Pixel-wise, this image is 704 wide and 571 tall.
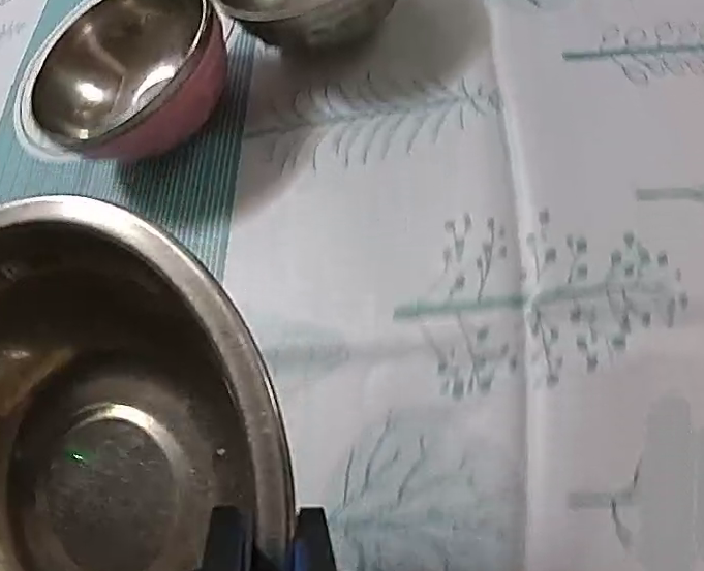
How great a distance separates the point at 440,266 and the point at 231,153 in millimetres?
139

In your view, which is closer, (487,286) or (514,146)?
(487,286)

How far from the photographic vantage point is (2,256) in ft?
0.483

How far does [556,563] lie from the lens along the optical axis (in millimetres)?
216

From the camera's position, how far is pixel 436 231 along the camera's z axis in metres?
0.287

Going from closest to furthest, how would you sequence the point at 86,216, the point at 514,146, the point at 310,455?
1. the point at 86,216
2. the point at 310,455
3. the point at 514,146

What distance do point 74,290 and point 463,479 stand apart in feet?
0.536

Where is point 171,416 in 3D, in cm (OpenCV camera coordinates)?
(-4.8, 3.5, 16.1)

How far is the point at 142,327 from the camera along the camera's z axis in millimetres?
157

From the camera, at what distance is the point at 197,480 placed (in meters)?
0.154

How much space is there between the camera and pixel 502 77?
0.311 metres

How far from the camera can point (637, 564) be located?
207 millimetres

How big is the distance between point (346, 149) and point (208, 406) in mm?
197

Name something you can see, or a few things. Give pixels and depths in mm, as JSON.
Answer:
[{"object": "bowl", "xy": [65, 445], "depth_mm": 169}]

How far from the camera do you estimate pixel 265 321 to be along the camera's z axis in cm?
29.4

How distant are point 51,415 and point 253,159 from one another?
0.200 metres

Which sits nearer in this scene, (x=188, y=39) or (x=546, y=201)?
(x=546, y=201)

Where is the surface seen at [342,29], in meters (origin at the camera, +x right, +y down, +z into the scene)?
(-0.002, -0.135, 0.314)
